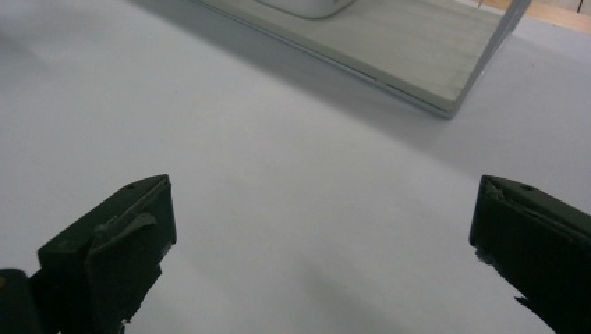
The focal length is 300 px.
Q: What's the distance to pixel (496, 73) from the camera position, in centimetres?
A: 25.8 cm
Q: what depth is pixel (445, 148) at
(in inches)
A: 8.3 in
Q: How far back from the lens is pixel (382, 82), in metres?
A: 0.241 m
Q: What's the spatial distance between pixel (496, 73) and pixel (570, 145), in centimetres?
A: 8.3 cm
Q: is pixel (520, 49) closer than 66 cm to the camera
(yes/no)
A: yes
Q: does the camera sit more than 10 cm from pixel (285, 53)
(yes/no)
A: yes
